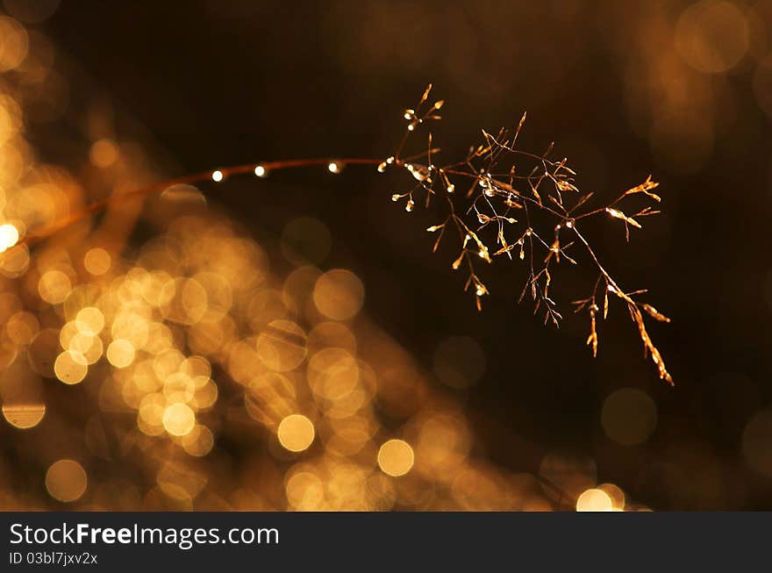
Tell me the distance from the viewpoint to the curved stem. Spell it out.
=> one hundred forty-nine millimetres
